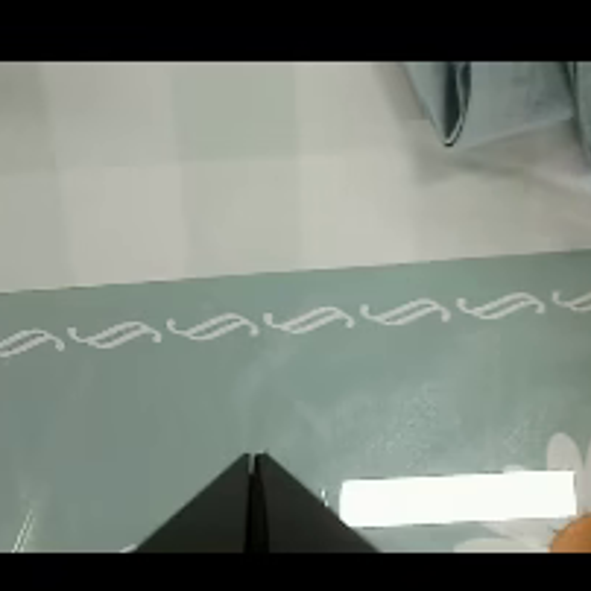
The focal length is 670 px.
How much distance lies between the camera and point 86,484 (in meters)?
0.268

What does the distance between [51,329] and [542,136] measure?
0.191 m

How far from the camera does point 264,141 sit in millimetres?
235

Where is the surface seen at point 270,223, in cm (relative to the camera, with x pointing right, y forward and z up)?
(-0.9, 24.4, 2.6)

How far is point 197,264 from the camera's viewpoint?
0.803 feet

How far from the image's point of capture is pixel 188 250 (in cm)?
24.3

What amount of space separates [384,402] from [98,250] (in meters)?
0.127

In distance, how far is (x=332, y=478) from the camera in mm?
281

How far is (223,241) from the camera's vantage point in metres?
0.244

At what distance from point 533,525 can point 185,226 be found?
204 mm

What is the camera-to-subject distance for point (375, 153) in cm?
24.2

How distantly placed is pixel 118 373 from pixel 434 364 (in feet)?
0.409

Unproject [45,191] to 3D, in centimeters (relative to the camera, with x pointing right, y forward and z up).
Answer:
(-8.6, 23.0, 3.6)

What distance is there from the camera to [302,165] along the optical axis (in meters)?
0.240

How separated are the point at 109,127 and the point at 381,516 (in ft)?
0.636

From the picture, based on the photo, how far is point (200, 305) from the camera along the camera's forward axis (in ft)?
0.819

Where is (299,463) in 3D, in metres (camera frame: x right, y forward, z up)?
(0.002, 0.277, -0.070)
